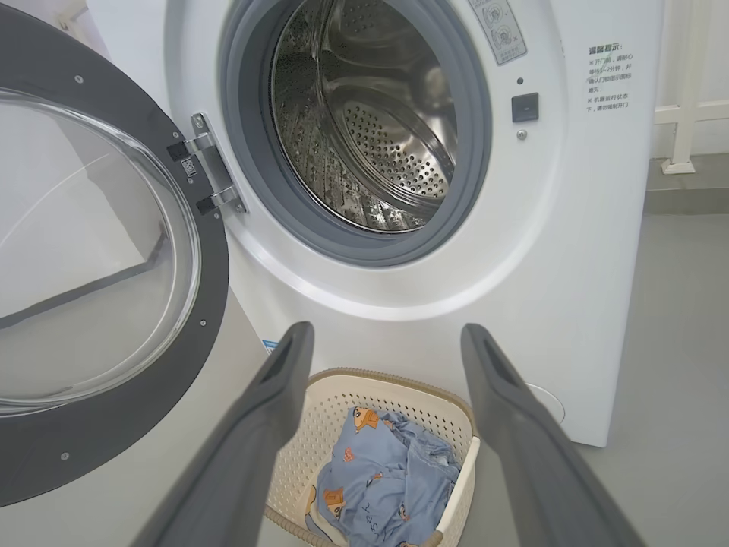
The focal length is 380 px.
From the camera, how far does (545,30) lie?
10.48 inches

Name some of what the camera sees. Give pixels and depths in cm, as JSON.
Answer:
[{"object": "white rail", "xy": [726, 105], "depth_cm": 83.6}]

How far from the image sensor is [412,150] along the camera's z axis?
27.10 inches

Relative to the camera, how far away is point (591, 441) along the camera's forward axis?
46.3 cm

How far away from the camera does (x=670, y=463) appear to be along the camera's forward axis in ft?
1.48

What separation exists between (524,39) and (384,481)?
1.583 feet

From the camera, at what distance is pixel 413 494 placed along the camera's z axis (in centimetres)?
43.4

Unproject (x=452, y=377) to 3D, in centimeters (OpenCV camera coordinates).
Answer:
(12.3, 14.6, 51.5)

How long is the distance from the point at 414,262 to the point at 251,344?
0.58 metres

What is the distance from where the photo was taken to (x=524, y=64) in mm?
288

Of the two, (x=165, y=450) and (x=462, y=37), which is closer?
(x=462, y=37)

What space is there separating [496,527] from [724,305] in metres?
0.60

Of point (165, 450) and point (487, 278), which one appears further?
point (165, 450)

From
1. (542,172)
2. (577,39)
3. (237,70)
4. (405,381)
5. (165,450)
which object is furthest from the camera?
(165,450)

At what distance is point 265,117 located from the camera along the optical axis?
473mm

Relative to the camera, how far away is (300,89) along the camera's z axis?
0.56m

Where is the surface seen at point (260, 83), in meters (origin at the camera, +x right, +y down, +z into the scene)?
(-0.125, -0.229, 0.447)

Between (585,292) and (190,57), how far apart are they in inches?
19.74
